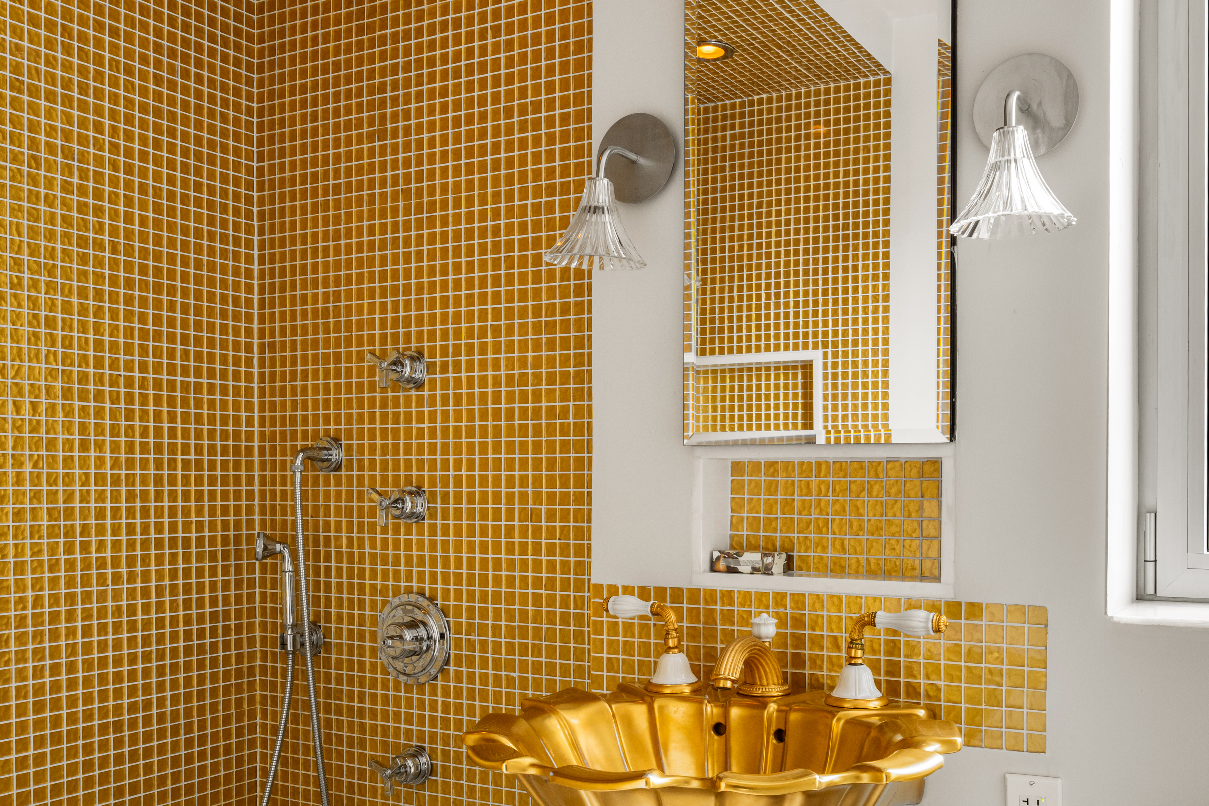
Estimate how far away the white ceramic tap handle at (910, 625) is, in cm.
137.3
